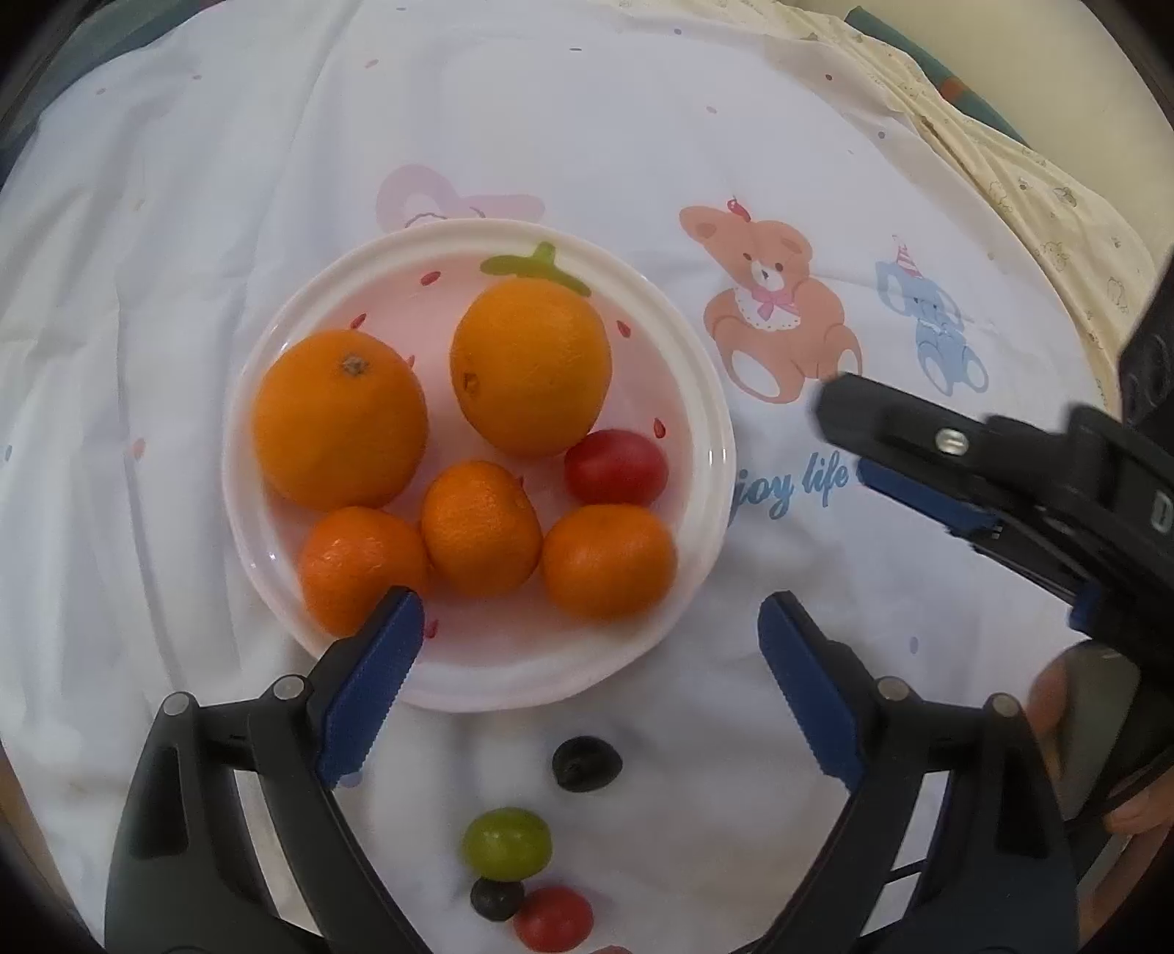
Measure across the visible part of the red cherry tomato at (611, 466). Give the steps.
True size ≈ 4.0 cm
Edge pixels: (563, 465), (668, 469)
Size in pixels = √((668 − 563)² + (469 − 465)²) = 105 px
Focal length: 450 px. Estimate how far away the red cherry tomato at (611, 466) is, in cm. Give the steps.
Depth = focal length × true size / size in pixels = 450 × 4.0 / 105 = 17.1 cm
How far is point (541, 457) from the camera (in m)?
0.159
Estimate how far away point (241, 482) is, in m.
0.127
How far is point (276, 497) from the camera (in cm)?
13.7
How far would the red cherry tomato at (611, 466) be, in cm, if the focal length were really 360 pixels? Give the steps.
Depth = focal length × true size / size in pixels = 360 × 4.0 / 105 = 13.7 cm
